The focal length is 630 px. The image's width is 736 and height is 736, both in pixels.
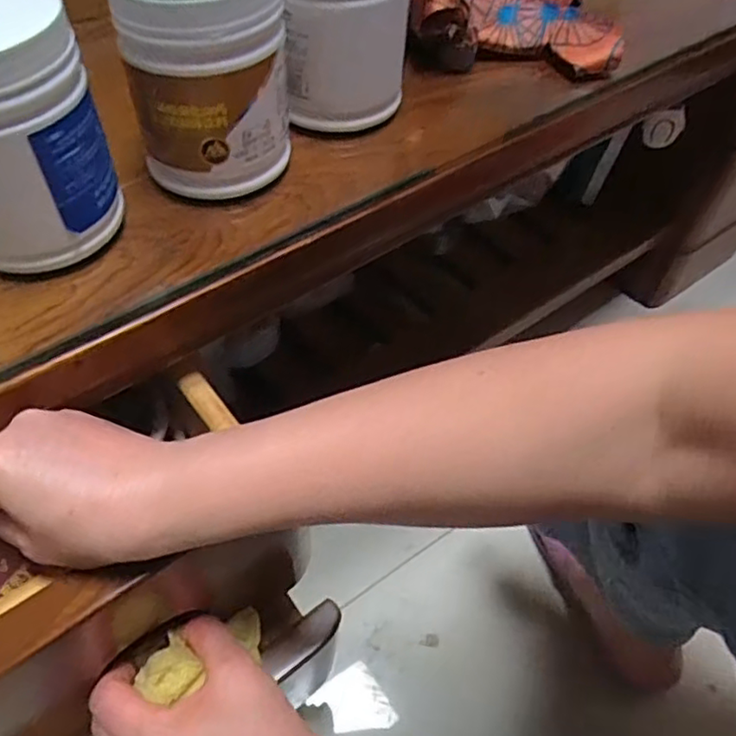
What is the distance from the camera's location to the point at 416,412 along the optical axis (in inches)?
10.37

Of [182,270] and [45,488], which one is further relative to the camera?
[182,270]

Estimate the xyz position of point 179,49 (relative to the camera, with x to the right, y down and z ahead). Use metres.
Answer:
(-0.091, -0.154, 0.295)

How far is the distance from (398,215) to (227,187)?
0.110 meters

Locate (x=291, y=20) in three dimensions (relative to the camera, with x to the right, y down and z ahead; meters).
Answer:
(-0.044, -0.200, 0.356)

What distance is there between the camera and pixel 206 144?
0.335 meters

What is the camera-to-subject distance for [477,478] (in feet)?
0.845

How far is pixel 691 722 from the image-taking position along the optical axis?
0.666 meters

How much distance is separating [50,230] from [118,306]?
51mm

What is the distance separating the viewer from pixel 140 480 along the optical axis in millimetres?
271

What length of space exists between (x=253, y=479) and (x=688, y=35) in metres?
1.015

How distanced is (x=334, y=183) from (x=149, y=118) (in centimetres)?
11.5

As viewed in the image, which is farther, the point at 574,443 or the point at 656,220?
the point at 656,220

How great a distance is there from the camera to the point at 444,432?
10.18 inches

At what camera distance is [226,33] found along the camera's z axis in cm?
29.7

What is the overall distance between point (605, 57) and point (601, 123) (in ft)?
0.153

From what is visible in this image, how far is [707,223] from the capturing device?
34.67 inches

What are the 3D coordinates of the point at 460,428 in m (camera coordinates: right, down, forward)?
(0.036, 0.024, 0.258)

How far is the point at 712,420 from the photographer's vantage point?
0.238 metres

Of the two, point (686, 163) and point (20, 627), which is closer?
point (20, 627)

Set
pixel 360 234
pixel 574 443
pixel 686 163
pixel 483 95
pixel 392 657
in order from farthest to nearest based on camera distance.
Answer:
pixel 686 163, pixel 392 657, pixel 483 95, pixel 360 234, pixel 574 443

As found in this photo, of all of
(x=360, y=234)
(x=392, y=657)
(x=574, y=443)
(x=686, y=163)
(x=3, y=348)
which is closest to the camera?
(x=574, y=443)

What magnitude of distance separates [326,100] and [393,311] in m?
0.426
